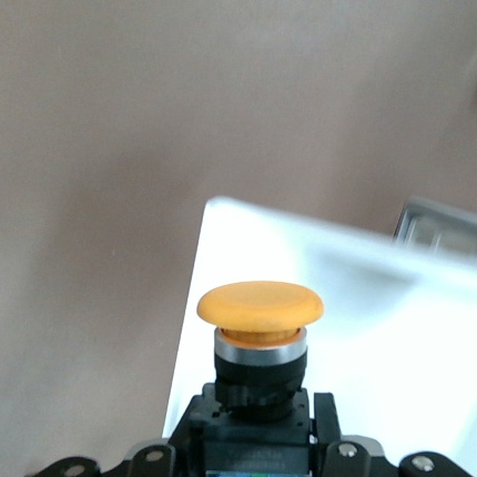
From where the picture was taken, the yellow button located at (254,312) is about 12.8 centimetres away.
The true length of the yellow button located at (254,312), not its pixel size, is 3.9 centimetres.
